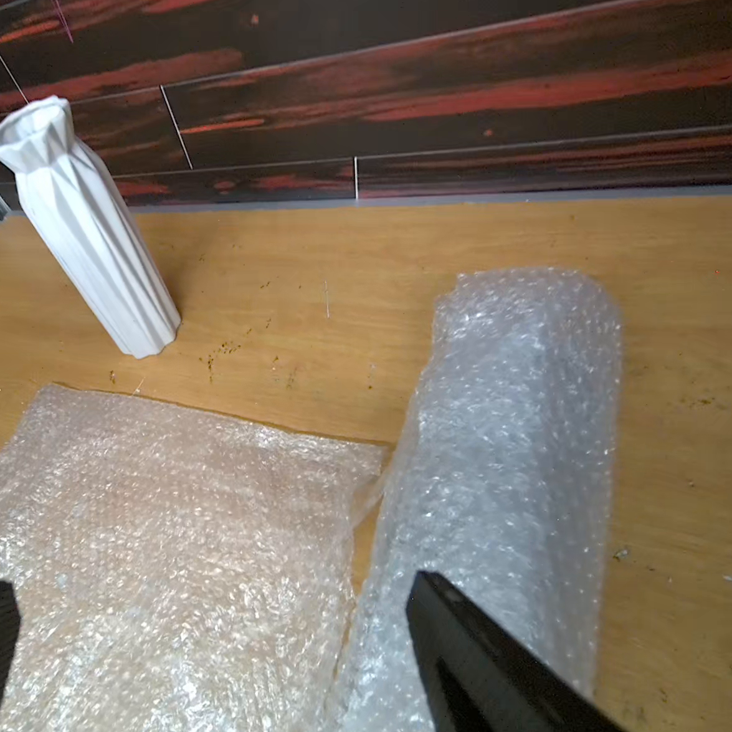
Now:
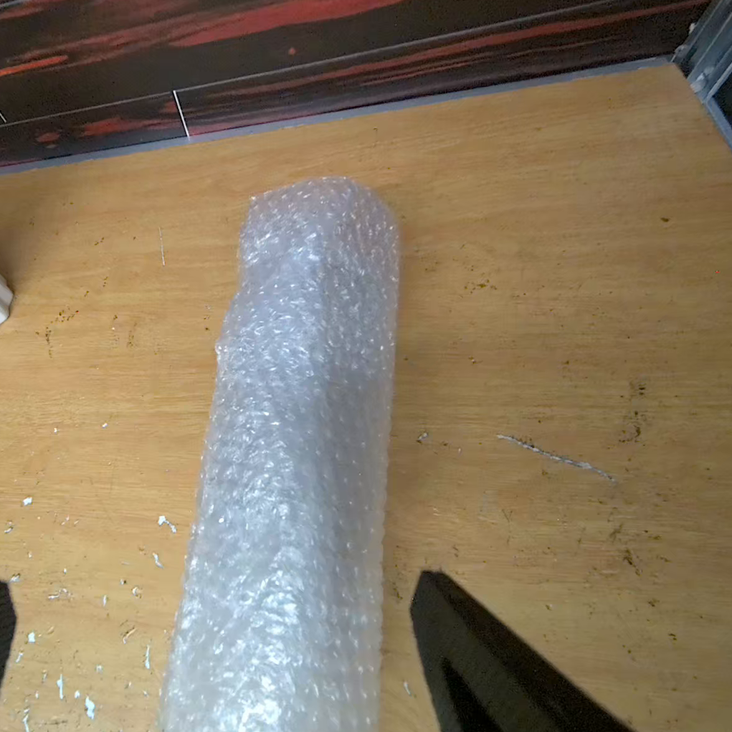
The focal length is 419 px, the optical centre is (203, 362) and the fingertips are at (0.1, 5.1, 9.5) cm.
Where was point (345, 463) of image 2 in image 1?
[567, 565]
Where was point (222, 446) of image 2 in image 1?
[419, 512]
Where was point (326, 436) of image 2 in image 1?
[549, 532]
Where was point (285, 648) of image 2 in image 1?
out of view
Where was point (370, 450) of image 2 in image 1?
[591, 557]
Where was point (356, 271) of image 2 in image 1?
[583, 368]
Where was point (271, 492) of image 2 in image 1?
[481, 573]
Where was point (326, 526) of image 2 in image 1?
[546, 626]
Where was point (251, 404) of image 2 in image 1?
[461, 479]
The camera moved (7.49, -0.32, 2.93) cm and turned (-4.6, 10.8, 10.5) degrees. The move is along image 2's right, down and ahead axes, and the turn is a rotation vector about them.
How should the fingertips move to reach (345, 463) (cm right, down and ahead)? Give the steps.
In image 1: (567, 565)
Lens distortion: small
Corrected for the turn = (567, 565) rotated by (4.6, -10.8, -10.5) degrees = (462, 450)
Disparity in x = 462 - 345 = 117 px
Pixels from centre = 462 - 203 = 259 px
Depth = (focal length * move right - pixels from centre * move ahead) / disparity = (419 * 7.49 - 259 * 2.93) / 117 = (3138.31 - 758.87) / 117 = 2379.44 / 117 = 20.3 cm
Right of the camera ~ 6.9 cm
Down from the camera ~ 4.6 cm
Offset = (right, down, depth) - fingertips = (6.9, 4.6, 20.3) - (0.1, 5.1, 9.5) = (6.8, -0.5, 10.8) cm
Between the fingers? no
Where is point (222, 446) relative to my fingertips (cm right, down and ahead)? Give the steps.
In image 1: (419, 512)
Lens distortion: small
Corrected for the turn = (419, 512) rotated by (4.6, -10.8, -10.5) degrees = (342, 435)
Disparity in x = 342 - 222 = 120 px
Pixels from centre = 342 - 203 = 139 px
Depth = (focal length * move right - pixels from centre * move ahead) / disparity = (419 * 7.49 - 139 * 2.93) / 120 = (3138.31 - 407.27) / 120 = 2731.04 / 120 = 22.8 cm
Right of the camera ~ 1.0 cm
Down from the camera ~ 4.3 cm
Offset = (right, down, depth) - fingertips = (1.0, 4.3, 22.8) - (0.1, 5.1, 9.5) = (0.9, -0.8, 13.3) cm
Between the fingers? no
